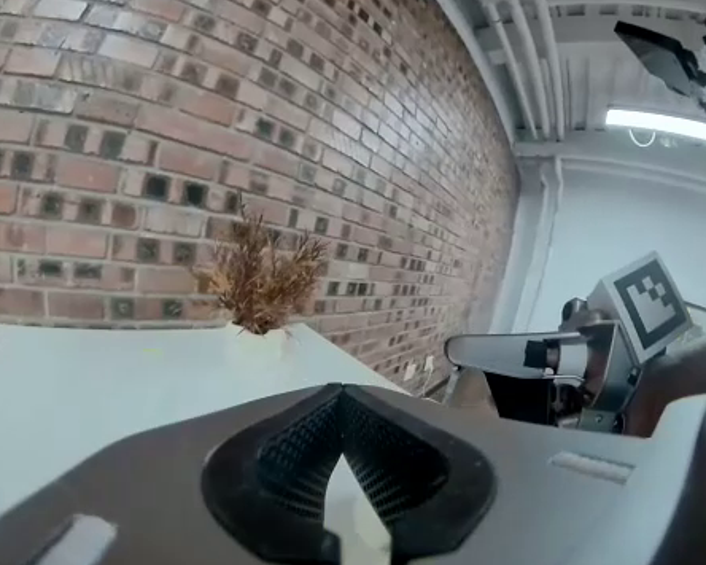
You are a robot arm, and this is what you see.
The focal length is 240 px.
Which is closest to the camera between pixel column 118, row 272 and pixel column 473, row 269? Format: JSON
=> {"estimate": "pixel column 118, row 272"}
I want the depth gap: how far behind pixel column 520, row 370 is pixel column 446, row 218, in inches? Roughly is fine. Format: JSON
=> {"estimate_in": 41}
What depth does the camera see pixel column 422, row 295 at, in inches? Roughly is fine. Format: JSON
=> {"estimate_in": 46}
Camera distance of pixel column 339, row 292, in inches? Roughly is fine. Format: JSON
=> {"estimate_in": 30}
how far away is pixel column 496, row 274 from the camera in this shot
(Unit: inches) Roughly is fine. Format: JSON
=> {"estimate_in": 95}
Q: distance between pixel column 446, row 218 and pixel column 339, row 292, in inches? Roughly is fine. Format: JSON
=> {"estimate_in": 30}
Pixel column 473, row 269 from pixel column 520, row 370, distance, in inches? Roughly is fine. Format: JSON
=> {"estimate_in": 69}
